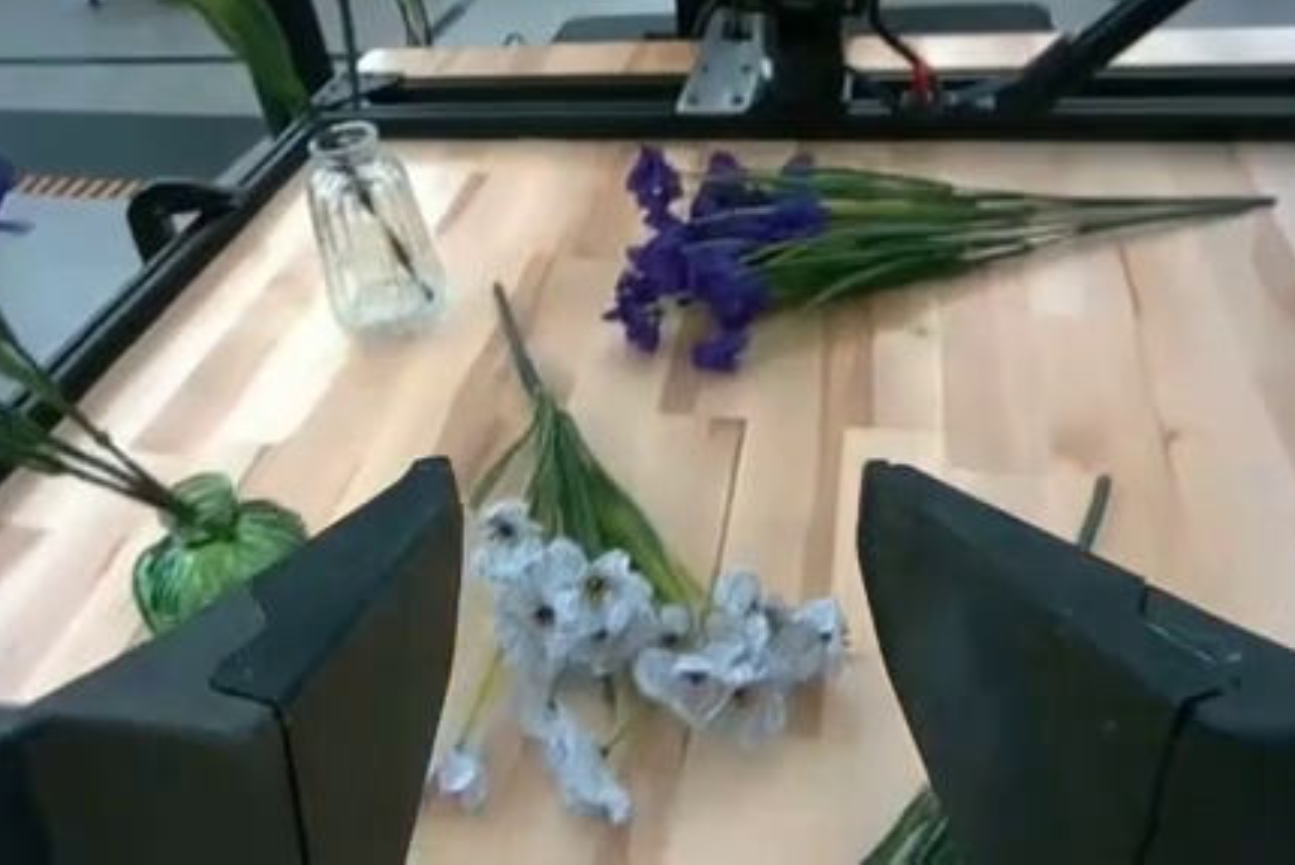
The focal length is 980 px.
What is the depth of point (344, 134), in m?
0.511
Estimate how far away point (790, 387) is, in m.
0.473
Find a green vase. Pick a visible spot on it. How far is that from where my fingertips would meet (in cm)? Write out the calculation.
Where the fingertips would meet: at (664, 502), depth ≈ 11.0 cm
Green vase: at (236, 534), depth ≈ 35.2 cm
Forward = object depth - fingertip depth = 35.2 - 11.0 = 24.2 cm
Right of the fingertips ≈ -13.2 cm
Down from the fingertips ≈ 5.5 cm
Total distance = sqrt(forward^2 + right^2 + down^2) = sqrt(24.2^2 + (-13.2)^2 + 5.5^2) = 28.1 cm
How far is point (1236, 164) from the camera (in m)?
0.578
